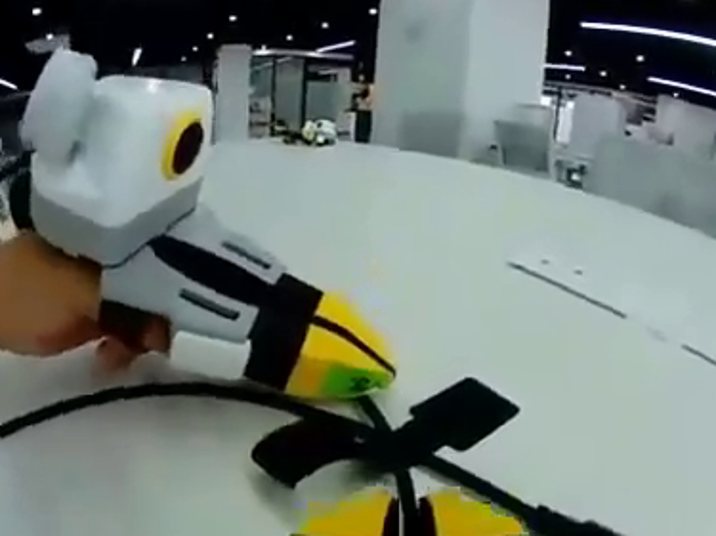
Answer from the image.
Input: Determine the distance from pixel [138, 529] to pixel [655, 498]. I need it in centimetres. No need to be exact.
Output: 20 cm or so.
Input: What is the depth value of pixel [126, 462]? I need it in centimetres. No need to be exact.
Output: Approximately 13 cm.
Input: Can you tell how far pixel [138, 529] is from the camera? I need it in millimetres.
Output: The depth is 107 mm.
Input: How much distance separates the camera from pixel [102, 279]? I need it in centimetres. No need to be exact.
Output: Pixel [102, 279] sits about 14 cm away.
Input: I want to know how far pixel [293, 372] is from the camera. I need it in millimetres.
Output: Roughly 164 mm.
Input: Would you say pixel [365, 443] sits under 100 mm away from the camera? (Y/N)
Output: N.
